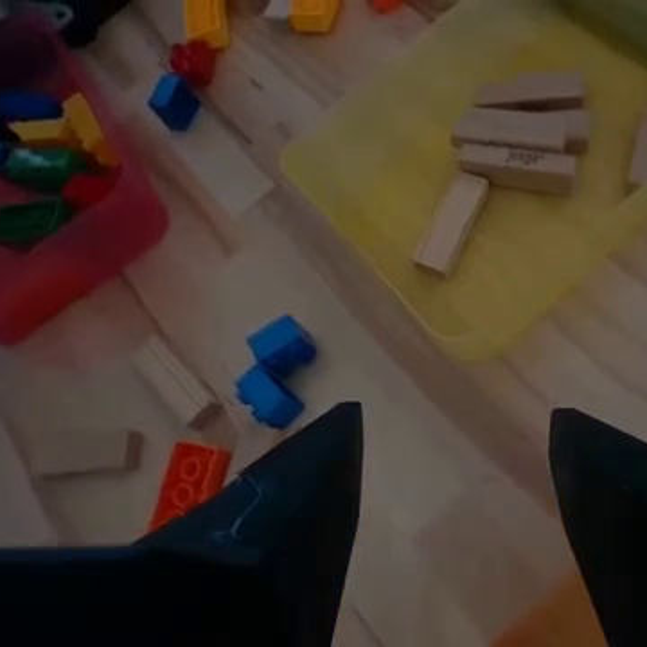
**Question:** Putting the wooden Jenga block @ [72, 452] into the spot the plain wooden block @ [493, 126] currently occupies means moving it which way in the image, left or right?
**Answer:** Right.

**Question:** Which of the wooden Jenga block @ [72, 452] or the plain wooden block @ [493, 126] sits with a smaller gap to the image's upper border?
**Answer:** The plain wooden block.

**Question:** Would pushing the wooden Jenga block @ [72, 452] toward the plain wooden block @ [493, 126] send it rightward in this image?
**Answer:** Yes.

